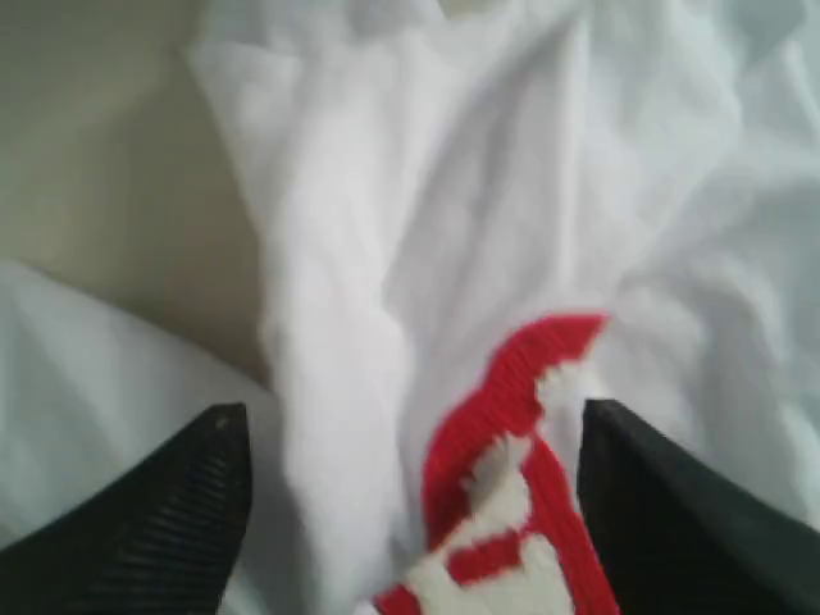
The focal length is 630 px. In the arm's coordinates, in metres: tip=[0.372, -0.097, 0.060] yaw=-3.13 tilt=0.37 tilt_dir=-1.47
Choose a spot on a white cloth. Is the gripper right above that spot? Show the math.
White cloth: at (437, 208)
Where the gripper would land: (419, 395)
Offset right in the image ≈ 0.005 m
Offset up in the image ≈ 0.053 m
Image right, in the arm's axes = (cos(yaw), sin(yaw)) = (cos(-3.13), sin(-3.13)) = (-1.000, -0.012)
Image up, in the arm's axes = (-sin(yaw), cos(yaw)) = (0.012, -1.000)
Move = offset right × image right + offset up × image up = 0.005 × (-1.000, -0.012) + 0.053 × (0.012, -1.000) = (-0.004, -0.053) m
Goal = tip + move = (0.372, -0.097) + (-0.004, -0.053) = (0.368, -0.150) m
Length of the move = √((-0.004)² + (-0.053)²) = 0.053 m
Lined up (within 0.02 m)? 0.053 ≥ 0.02, so no
